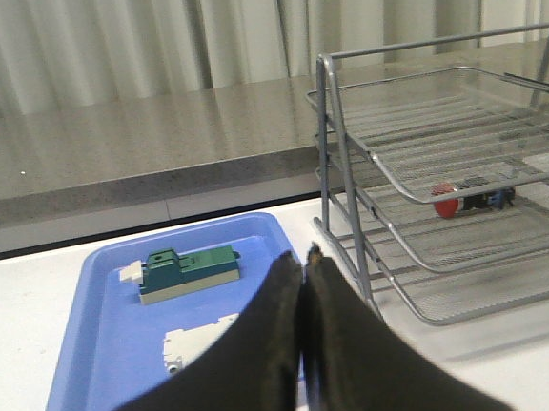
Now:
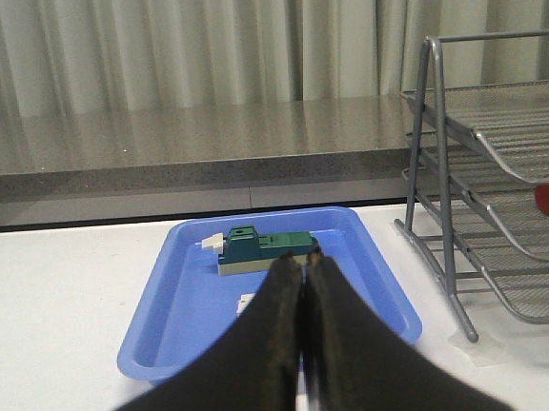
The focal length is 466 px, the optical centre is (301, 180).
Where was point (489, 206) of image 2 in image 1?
[390, 224]
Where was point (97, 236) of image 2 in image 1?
[5, 272]
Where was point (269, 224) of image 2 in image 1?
[190, 241]
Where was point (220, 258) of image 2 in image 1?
[141, 288]
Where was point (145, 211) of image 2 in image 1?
[55, 237]
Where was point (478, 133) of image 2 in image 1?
[375, 154]
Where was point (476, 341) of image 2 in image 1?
hidden
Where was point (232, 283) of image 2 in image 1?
[156, 311]
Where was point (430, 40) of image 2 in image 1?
[323, 58]
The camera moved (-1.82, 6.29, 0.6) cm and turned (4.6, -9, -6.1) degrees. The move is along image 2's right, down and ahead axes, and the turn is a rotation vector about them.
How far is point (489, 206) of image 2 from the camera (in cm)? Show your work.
In image 1: (390, 224)
Lens distortion: small
With the camera's turn undone = (390, 224) rotated by (-4.6, 9, 6.1) degrees = (463, 279)
Parallax in y = 279 - 206 = 73 px
Pixels from centre = 279 - 180 = 99 px
Depth = (focal length · move down - pixels from centre · move ahead) / parallax = (466 · 6.29 - 99 · 0.6) / 73 = (2931.14 - 59.4) / 73 = 2871.74 / 73 = 39.3 cm
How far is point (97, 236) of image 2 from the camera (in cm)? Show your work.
In image 1: (5, 272)
Lens distortion: small
With the camera's turn undone = (5, 272) rotated by (-4.6, 9, 6.1) degrees = (86, 276)
Parallax in y = 276 - 236 = 40 px
Pixels from centre = 276 - 180 = 96 px
Depth = (focal length · move down - pixels from centre · move ahead) / parallax = (466 · 6.29 - 96 · 0.6) / 40 = (2931.14 - 57.6) / 40 = 2873.54 / 40 = 71.8 cm
